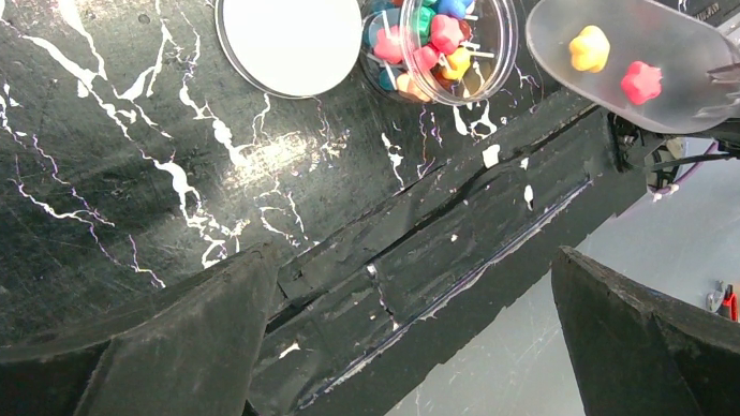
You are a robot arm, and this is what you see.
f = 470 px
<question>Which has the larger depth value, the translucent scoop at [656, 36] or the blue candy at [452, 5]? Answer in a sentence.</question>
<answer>As for the translucent scoop at [656, 36] and the blue candy at [452, 5], the farther away is the blue candy.</answer>
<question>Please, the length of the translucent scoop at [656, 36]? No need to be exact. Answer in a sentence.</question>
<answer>At full length, the translucent scoop at [656, 36] measures close to 0.12 m.</answer>
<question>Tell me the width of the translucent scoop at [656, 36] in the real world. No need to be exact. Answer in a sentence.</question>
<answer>The width across the translucent scoop at [656, 36] works out to 0.06 m.</answer>
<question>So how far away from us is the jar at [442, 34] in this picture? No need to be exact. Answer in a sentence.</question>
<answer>In this image, the depth of the jar at [442, 34] is roughly 0.28 m.</answer>
